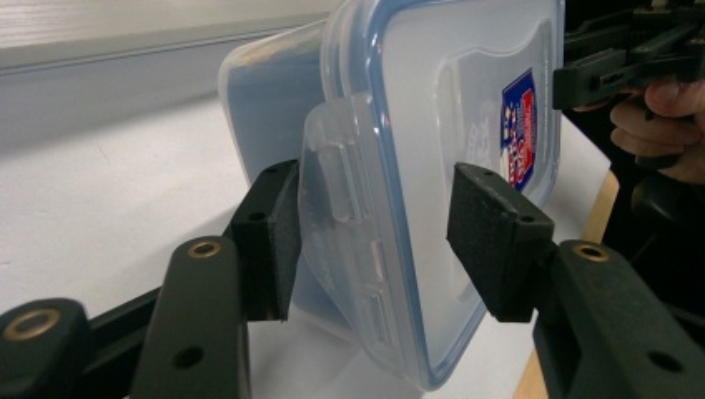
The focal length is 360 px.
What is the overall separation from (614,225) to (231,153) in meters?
0.418

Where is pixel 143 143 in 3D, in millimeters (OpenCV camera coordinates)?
(-99, -27, 171)

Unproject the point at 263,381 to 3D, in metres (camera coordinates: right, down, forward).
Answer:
(-0.035, 0.071, 0.139)

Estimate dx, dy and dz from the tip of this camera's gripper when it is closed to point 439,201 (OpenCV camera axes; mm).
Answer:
(23, -1, 23)

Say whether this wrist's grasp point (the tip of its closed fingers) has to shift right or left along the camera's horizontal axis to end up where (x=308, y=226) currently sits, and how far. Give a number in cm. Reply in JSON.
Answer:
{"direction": "left", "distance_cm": 2.4}

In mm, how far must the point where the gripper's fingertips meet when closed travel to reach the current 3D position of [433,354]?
64

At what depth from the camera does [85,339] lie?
0.198ft

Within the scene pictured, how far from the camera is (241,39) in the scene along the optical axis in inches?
9.54

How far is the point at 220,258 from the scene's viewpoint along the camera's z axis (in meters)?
0.073

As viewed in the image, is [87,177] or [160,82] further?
[160,82]

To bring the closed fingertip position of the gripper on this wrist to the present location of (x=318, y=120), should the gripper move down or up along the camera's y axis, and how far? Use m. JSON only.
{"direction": "up", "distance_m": 0.023}

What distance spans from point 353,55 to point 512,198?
5.2cm

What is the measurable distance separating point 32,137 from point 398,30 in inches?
6.14

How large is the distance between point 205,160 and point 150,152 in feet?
0.081

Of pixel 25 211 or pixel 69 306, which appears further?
pixel 25 211

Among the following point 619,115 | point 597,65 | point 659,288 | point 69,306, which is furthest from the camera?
point 659,288

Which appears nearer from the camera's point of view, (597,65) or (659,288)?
(597,65)

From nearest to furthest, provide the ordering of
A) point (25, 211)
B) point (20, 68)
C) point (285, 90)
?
point (285, 90), point (25, 211), point (20, 68)

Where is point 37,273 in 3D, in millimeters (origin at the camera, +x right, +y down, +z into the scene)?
(-110, 26, 125)

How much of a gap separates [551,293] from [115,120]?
0.191 meters

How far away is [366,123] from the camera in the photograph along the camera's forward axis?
0.090 metres

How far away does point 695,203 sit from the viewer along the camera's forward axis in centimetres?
33.6

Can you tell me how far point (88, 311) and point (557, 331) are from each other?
0.145m

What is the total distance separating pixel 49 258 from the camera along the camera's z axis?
0.129 metres

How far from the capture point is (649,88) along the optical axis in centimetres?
20.7

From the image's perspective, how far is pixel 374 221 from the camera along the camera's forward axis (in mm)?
99

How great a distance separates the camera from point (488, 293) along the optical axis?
0.090 metres
